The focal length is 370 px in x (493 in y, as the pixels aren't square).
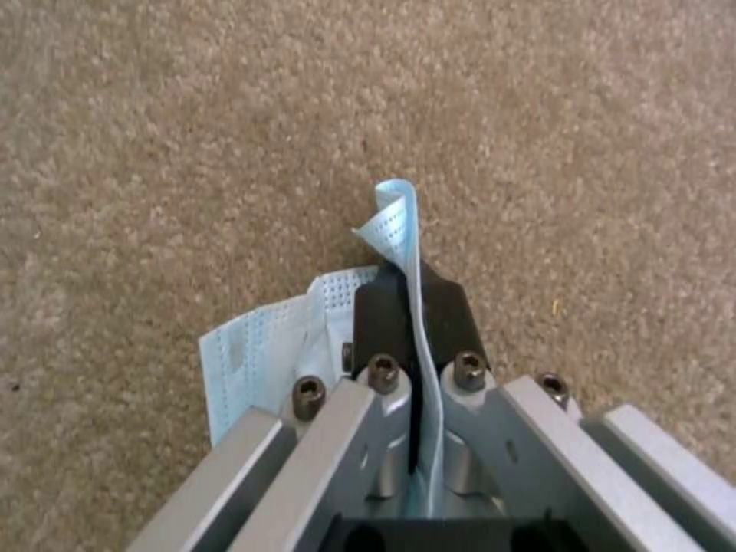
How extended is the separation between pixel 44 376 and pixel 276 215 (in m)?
0.08

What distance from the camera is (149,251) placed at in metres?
0.12

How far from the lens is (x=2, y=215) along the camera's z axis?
121 mm

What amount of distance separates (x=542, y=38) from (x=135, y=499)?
207mm

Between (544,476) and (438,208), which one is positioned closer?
(544,476)

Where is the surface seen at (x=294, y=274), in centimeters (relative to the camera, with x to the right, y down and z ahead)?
(-2.6, 0.0, 12.9)

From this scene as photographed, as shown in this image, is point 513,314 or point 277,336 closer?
point 277,336

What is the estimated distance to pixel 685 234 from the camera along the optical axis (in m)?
0.15

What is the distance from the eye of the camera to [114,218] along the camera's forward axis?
0.12 metres

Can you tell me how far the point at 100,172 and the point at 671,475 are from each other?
16.8cm

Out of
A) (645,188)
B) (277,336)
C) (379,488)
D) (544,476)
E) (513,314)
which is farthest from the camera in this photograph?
(645,188)

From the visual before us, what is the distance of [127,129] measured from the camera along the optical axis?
133 millimetres

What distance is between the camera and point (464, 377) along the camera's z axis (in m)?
0.09

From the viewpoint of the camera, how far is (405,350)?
9.9 centimetres

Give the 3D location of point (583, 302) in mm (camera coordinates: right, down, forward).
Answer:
(82, 9, 141)

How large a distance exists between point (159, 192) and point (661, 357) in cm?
19.1

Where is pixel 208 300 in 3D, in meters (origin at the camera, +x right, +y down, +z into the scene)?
(-0.054, 0.007, 0.123)

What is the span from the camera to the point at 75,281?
119mm

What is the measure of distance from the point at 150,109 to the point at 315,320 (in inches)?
3.44

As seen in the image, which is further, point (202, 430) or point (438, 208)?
point (438, 208)

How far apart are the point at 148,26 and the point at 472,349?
0.15 m

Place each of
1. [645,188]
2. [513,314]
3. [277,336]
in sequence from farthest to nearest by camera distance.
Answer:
1. [645,188]
2. [513,314]
3. [277,336]

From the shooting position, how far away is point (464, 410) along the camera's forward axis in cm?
8.9
